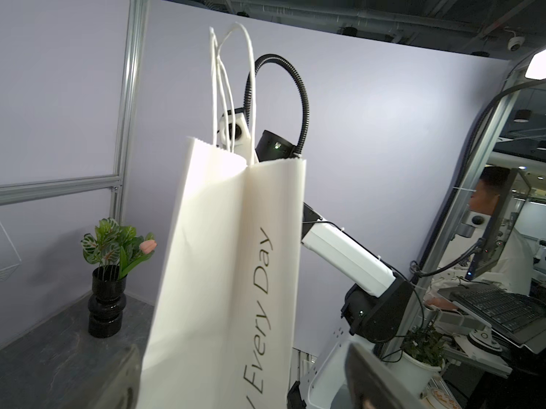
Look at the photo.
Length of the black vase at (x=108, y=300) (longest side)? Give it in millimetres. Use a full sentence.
Physically, the black vase at (x=108, y=300) is about 196 mm in length.
